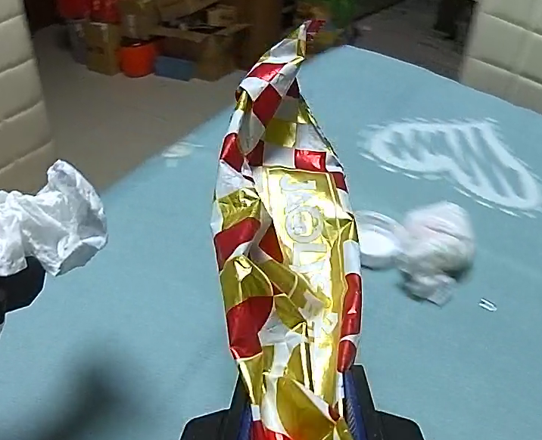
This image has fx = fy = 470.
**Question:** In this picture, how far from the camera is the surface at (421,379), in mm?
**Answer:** It's 220 millimeters away.

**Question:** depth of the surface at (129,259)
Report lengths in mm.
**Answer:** I'd say 279 millimeters.

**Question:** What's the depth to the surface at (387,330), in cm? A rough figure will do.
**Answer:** 24 centimeters.

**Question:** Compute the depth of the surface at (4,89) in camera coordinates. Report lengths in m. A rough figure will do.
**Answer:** Roughly 0.52 meters from the viewpoint.

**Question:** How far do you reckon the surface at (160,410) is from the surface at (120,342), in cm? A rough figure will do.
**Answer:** I'd say 5 centimeters.

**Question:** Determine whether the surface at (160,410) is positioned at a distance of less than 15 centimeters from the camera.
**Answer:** No

